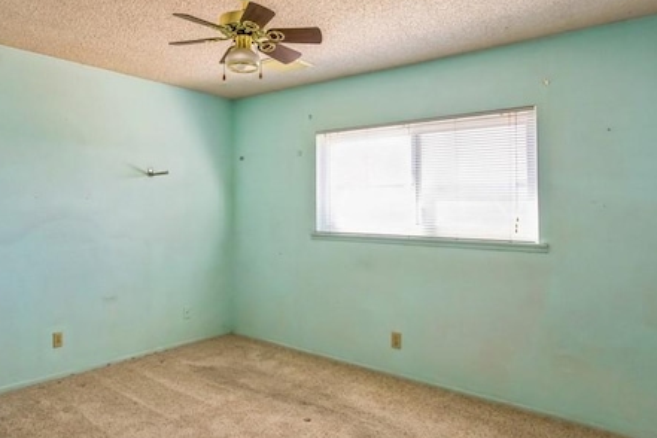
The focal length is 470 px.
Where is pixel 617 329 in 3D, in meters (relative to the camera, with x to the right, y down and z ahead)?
(1.65, 0.63, 2.92)

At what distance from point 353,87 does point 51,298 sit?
2.87 metres

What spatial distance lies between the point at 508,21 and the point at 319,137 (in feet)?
5.95

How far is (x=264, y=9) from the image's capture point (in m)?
1.99

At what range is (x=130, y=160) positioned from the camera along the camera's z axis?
12.5 ft

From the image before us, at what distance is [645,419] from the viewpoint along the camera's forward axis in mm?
2857

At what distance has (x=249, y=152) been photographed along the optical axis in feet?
15.1

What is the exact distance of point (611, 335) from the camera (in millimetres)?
2939

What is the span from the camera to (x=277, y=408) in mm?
3049

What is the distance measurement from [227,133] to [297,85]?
3.16 ft

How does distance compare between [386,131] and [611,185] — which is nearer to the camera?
[611,185]

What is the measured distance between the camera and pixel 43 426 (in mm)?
2662

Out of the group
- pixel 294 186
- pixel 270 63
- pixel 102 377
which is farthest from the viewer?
pixel 294 186

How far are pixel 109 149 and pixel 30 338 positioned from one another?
1527mm

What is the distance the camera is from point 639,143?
2829 mm

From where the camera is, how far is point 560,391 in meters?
3.10

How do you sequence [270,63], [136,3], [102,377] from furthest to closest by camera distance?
[102,377] → [270,63] → [136,3]

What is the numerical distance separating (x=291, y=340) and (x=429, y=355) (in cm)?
133

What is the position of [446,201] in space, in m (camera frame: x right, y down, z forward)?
(0.84, -0.13, 3.49)

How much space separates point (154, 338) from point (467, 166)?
2.94 m

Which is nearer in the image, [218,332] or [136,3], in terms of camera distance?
[136,3]

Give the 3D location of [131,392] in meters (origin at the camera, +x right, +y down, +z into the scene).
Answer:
(-1.36, 1.19, 3.19)

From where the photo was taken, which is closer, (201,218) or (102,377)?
(102,377)
